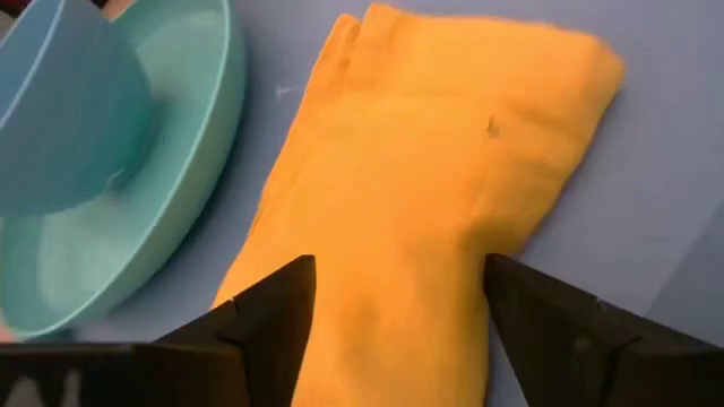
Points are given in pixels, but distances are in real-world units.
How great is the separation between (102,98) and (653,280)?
0.270 m

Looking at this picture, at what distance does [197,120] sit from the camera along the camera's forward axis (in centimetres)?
23.4

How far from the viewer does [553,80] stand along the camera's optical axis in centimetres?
11.9

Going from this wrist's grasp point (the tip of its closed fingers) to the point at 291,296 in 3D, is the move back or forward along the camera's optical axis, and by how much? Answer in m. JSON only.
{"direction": "back", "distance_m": 0.029}

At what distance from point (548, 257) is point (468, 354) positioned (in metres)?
0.043

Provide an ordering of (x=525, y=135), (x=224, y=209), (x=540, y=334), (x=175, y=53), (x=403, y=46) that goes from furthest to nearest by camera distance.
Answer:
1. (x=175, y=53)
2. (x=224, y=209)
3. (x=403, y=46)
4. (x=525, y=135)
5. (x=540, y=334)

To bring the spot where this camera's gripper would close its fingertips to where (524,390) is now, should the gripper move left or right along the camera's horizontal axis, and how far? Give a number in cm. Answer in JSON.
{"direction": "right", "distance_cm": 2.7}

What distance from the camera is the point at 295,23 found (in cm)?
22.2

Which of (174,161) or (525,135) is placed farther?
(174,161)

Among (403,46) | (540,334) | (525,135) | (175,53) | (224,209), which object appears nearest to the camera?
(540,334)

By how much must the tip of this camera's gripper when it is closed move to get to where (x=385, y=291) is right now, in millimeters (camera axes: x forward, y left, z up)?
(20, 3, -12)

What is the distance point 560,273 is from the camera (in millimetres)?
121

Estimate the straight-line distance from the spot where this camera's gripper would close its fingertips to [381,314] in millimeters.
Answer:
27

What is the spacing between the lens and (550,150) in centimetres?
11.9

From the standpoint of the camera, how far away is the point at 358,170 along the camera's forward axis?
14.9cm

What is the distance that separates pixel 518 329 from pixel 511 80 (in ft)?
0.277

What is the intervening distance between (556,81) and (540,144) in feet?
0.069

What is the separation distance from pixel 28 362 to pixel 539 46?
0.148m

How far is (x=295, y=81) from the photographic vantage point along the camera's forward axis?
205mm

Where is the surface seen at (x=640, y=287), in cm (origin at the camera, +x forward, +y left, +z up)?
(11.0, -8.4, -2.5)

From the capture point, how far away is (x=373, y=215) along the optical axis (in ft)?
0.459

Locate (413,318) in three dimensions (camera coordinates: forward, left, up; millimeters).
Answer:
(121, -17, -38)

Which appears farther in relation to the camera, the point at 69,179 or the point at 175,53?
the point at 175,53

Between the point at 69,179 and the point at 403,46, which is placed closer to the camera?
the point at 403,46

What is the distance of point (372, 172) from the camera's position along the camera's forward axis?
0.145 m

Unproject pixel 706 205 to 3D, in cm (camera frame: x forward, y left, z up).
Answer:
(10.8, -10.2, 0.0)
